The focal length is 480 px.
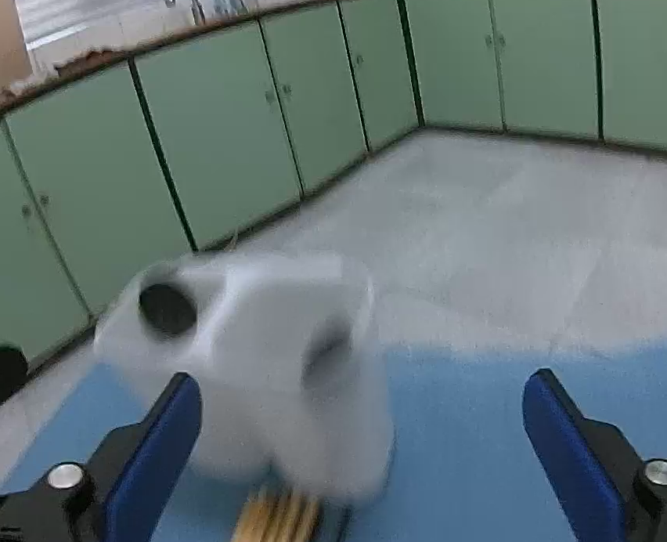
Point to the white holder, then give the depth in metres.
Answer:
(268, 379), 0.200 metres

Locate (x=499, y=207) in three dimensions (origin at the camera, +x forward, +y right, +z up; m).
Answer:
(1.564, 0.568, 0.213)

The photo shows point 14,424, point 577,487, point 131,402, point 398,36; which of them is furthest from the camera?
point 398,36

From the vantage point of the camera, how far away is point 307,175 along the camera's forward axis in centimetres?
187.5

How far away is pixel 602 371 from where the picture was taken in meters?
0.300

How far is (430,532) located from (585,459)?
0.649 ft

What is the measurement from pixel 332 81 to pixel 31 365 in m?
1.539

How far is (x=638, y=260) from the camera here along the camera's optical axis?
1.148 m

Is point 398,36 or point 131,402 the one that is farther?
point 398,36

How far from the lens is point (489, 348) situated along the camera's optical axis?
1.037 metres

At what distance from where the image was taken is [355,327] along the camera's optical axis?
213mm

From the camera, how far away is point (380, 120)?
7.042 feet

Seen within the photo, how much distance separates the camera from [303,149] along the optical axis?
1.824m

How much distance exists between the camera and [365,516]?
10.14 inches

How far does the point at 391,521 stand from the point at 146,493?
0.211 m

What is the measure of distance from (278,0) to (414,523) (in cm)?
250.0

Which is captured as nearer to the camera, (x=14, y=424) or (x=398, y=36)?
(x=14, y=424)

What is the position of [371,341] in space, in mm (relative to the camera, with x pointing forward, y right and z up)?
(216, 17, -32)
